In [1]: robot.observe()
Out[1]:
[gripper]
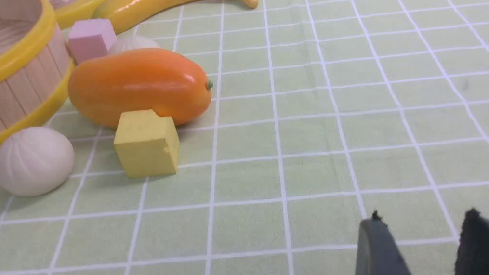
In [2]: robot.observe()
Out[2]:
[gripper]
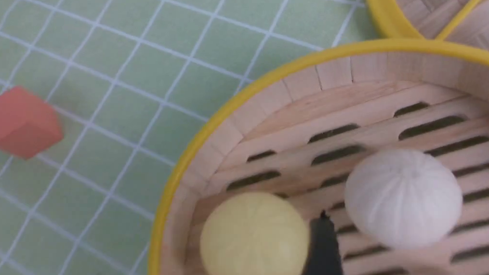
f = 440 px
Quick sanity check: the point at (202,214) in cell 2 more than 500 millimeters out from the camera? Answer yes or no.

no

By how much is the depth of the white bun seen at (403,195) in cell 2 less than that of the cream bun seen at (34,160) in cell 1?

83 millimeters

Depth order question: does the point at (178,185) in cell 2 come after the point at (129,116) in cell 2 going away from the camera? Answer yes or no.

no

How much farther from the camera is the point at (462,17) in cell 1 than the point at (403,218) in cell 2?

215 millimeters

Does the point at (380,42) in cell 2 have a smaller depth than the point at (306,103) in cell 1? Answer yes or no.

yes

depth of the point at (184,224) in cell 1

approx. 276 millimeters

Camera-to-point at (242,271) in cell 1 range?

approx. 246 millimeters

